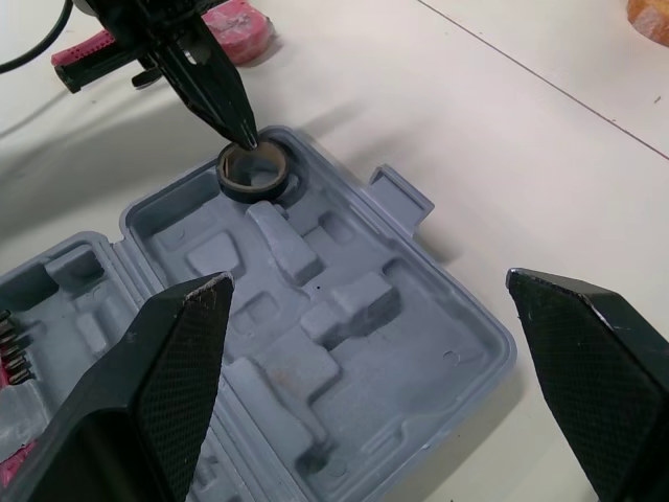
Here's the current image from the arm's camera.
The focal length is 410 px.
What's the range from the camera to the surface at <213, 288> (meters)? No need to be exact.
approximately 0.09 meters
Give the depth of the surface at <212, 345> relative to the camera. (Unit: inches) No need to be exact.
approximately 3 inches
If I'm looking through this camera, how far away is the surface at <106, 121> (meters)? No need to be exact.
approximately 0.30 meters
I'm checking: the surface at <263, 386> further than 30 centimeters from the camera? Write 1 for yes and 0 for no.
0
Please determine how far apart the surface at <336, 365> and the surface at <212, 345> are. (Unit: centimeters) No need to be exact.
approximately 12 centimeters
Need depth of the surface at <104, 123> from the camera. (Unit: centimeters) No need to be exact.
approximately 30 centimeters
